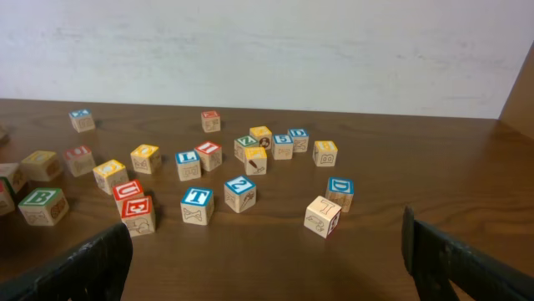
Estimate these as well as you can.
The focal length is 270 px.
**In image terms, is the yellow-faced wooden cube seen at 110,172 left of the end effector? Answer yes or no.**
Yes

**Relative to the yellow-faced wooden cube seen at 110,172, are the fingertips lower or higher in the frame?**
In the frame, the fingertips appear lower than the yellow-faced wooden cube seen at 110,172.

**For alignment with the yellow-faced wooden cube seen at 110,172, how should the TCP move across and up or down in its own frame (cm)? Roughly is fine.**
Shift 20 centimeters left and 10 centimeters down.

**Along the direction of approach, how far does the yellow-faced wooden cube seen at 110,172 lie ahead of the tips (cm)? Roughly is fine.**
23 centimeters in the pointing direction.

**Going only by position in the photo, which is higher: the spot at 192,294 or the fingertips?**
The fingertips are higher in the photo.

